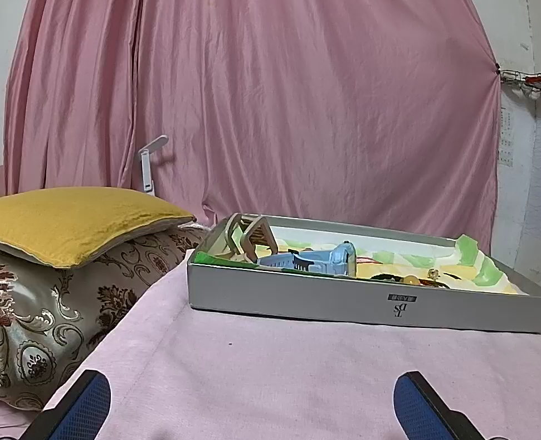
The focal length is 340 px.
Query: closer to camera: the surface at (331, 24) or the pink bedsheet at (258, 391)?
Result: The pink bedsheet at (258, 391)
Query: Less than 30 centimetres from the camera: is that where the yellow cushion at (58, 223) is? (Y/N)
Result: N
